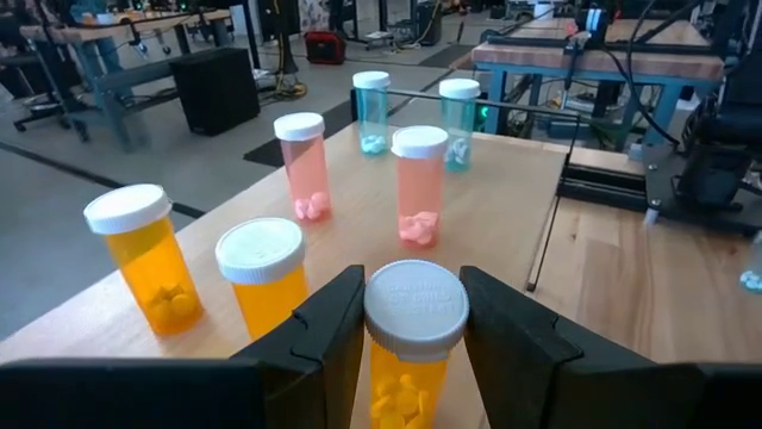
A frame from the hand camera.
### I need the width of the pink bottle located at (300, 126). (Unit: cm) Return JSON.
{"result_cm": 2}

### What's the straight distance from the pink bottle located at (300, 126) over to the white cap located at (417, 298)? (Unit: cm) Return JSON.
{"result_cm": 14}

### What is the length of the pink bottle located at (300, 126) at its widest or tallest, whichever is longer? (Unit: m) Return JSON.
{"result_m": 0.06}

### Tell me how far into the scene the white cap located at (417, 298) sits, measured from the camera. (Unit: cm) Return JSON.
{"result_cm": 10}

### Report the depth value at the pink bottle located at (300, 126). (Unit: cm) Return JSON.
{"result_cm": 21}

